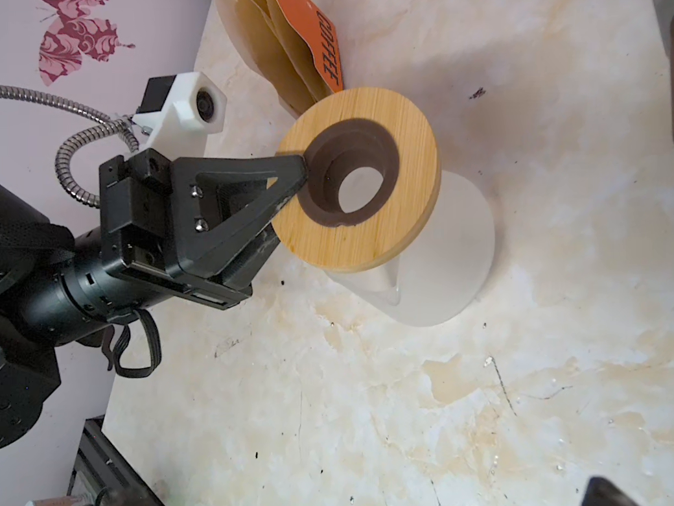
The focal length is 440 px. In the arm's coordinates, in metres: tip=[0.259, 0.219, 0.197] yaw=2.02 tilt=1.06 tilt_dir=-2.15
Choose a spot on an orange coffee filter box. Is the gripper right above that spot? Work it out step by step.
Orange coffee filter box: at (280, 30)
Going straight down, the gripper lands at: (600, 466)
Offset right in the picture ≈ -0.178 m
Offset up in the picture ≈ 0.330 m
Picture right, in the arm's axes = (cos(yaw), sin(yaw)) = (cos(2.02), sin(2.02)) = (-0.434, 0.901)
Picture up, in the arm's axes = (-sin(yaw), cos(yaw)) = (-0.901, -0.434)
Move = offset right * picture right + offset up * picture up = -0.178 * (-0.434, 0.901) + 0.330 * (-0.901, -0.434) = (-0.220, -0.304) m
Goal = tip + move = (0.259, 0.219) + (-0.220, -0.304) = (0.039, -0.085) m
Distance to move = sqrt((-0.220)^2 + (-0.304)^2) = 0.375 m
Lined up (within 0.02 m)? 0.375 >= 0.02, so no
